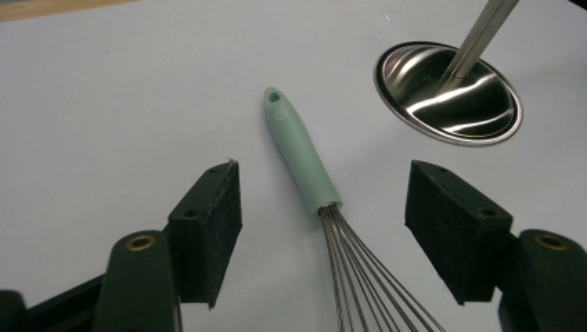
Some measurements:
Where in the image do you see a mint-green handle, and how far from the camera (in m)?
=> <298, 152>, 0.214 meters
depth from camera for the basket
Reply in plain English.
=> I can't see the basket here.
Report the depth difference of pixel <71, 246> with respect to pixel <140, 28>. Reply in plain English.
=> -0.129 meters.
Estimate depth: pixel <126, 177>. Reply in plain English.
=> About 0.216 meters from the camera.
